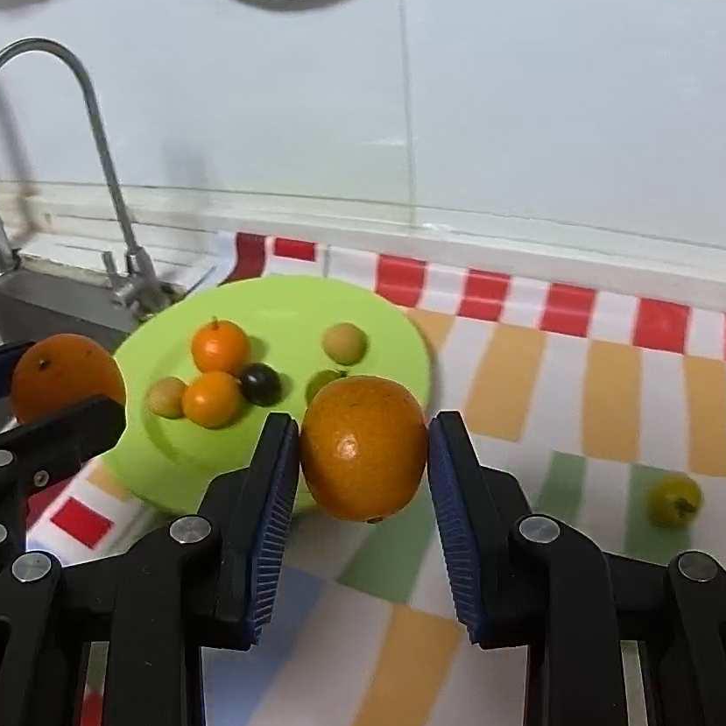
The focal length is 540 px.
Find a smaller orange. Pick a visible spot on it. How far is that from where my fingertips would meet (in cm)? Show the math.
Where the fingertips would meet: pixel (367, 431), depth ≈ 12.9 cm
Smaller orange: pixel (211, 401), depth ≈ 30.5 cm
Ahead = object depth - fingertip depth = 30.5 - 12.9 = 17.6 cm
Right of the fingertips ≈ -9.1 cm
Down from the fingertips ≈ 3.3 cm
Straight-line distance = √(ahead² + right² + down²) = √(17.6² + (-9.1)² + 3.3²) = 20.1 cm
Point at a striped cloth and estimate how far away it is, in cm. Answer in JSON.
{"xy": [366, 651], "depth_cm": 20.0}
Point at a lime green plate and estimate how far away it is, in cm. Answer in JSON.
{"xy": [167, 461], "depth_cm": 28.8}
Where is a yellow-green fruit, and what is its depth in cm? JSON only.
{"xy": [673, 504], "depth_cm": 22.2}
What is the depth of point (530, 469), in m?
0.278
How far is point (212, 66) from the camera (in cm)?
41.5
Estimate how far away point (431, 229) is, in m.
0.424
